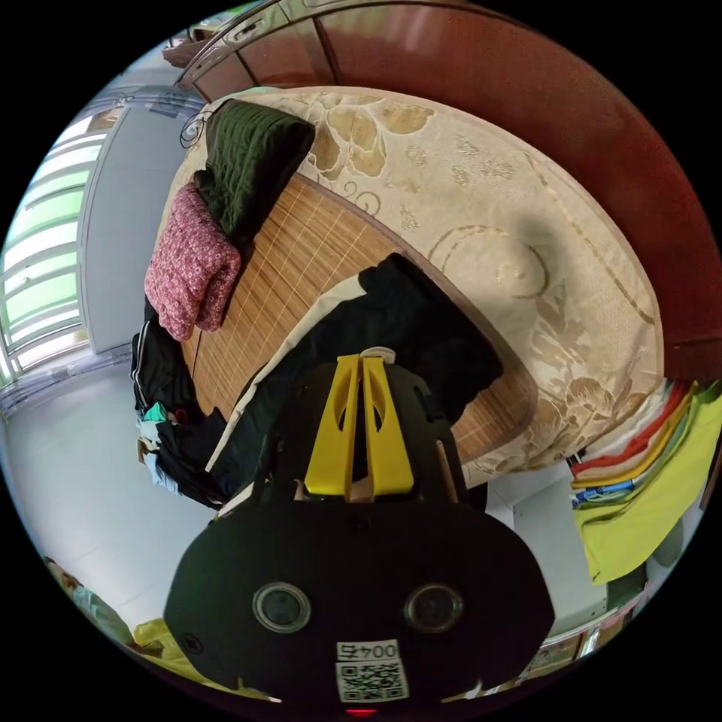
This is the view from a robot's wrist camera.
Let me know the depth of the surface at (359, 281). Roughly is fine.

32 cm.

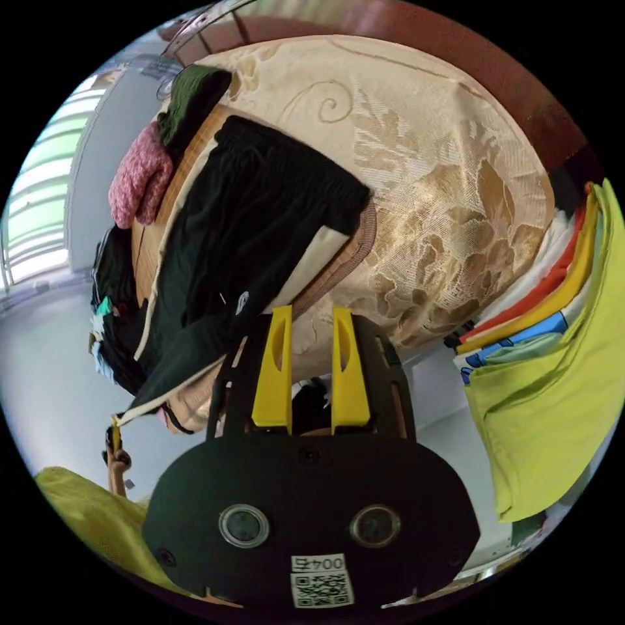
Let me know the depth of the surface at (343, 303). Roughly is fine.

26 cm.

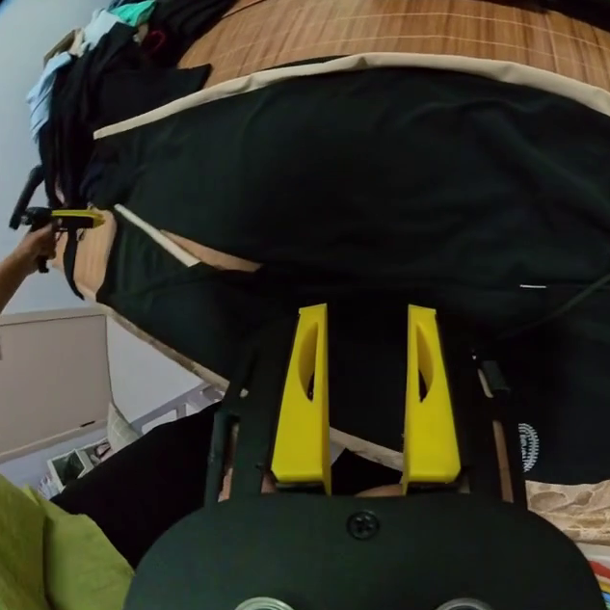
Let me know the depth of the surface at (239, 262). Roughly is fine.

40 cm.

